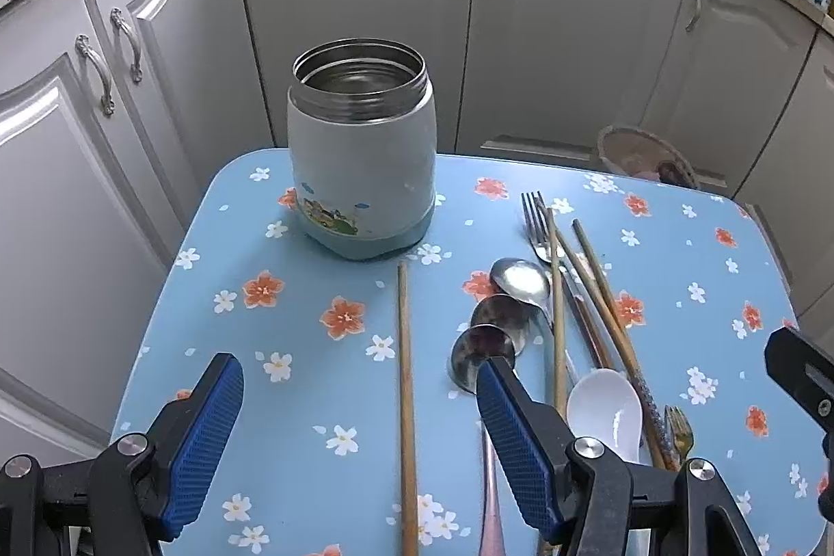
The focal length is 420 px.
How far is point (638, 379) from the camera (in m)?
0.222
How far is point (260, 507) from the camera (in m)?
0.207
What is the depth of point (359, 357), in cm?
26.2
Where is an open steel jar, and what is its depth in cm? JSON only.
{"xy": [362, 156], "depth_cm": 23.6}
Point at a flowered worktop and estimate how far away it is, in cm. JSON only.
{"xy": [699, 252], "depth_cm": 29.7}
